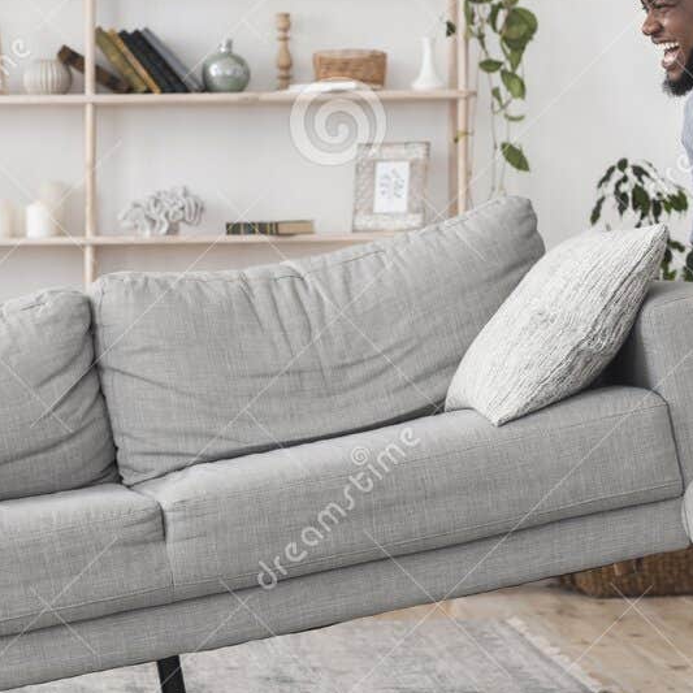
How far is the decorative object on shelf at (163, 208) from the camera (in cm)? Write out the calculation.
Opposite edges: (120, 217), (205, 209)
True span ≈ 22.4 cm
Apparent span = √((205 - 120)² + (217 - 209)²) = 85 px
Focal length ≈ 1870 px
Distance = focal length · true span / apparent span = 1870 · 22.4 / 85 = 492.8 cm
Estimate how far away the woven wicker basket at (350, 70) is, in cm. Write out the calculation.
Opposite edges: (312, 63), (387, 70)
True span ≈ 19.9 cm
Apparent span = √((387 - 312)² + (70 - 63)²) = 75 px
Distance = focal length · true span / apparent span = 1870 · 19.9 / 75 = 496.2 cm
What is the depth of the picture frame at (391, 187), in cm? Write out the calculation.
Opposite edges: (389, 143), (389, 232)
True span ≈ 23.9 cm
Apparent span = 232 - 143 = 89 px
Distance = focal length · true span / apparent span = 1870 · 23.9 / 89 = 502.2 cm
